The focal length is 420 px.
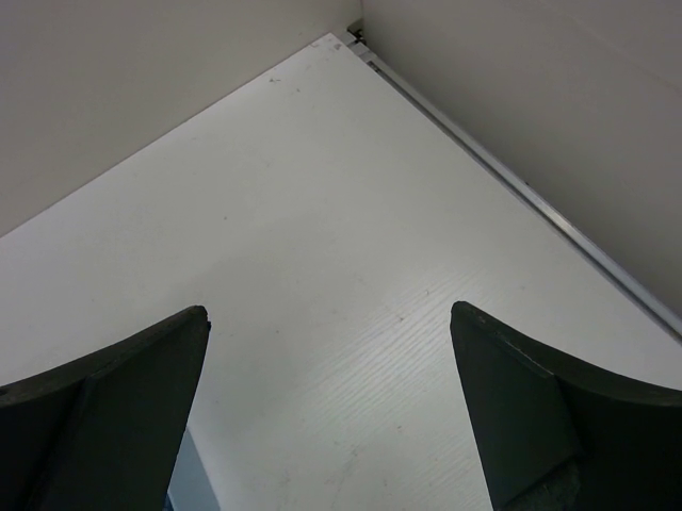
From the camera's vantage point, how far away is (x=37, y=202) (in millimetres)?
521

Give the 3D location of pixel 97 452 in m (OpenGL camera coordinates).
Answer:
(-0.049, -0.039, -0.083)

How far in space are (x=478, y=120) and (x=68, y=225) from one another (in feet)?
1.711

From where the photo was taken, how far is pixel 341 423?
0.379 m

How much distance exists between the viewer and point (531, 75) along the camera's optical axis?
40.4 cm

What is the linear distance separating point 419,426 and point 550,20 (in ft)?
1.196

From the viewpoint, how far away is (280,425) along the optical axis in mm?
386

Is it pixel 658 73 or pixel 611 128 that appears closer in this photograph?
pixel 658 73

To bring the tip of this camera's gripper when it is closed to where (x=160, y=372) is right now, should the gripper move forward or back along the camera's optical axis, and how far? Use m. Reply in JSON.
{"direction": "back", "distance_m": 0.039}

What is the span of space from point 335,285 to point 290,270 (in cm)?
5.2

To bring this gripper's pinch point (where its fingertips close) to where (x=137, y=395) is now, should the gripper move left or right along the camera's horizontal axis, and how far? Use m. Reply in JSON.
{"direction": "left", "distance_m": 0.043}

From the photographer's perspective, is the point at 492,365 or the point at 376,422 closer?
the point at 492,365

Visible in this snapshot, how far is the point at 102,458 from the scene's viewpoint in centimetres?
8.4

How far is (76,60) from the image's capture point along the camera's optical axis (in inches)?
16.89

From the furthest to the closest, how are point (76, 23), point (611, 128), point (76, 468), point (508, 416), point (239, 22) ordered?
point (239, 22) → point (76, 23) → point (611, 128) → point (508, 416) → point (76, 468)

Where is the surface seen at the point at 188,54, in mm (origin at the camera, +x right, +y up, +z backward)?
(-184, 242, -495)

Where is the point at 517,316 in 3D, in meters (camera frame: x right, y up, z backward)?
(0.164, -0.055, -0.394)

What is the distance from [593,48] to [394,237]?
235 mm

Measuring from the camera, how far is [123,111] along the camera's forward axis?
0.499m

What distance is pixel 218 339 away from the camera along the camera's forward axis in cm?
42.9

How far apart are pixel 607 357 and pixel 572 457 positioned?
36.1 cm

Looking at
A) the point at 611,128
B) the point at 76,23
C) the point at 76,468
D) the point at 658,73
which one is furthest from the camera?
the point at 76,23

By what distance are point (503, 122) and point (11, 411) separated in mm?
507

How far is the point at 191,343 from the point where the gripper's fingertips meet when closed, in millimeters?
46

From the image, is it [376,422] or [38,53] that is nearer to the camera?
[376,422]

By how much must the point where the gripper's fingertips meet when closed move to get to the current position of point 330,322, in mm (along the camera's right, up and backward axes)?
(-7, -44, -269)

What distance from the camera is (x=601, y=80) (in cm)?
34.3
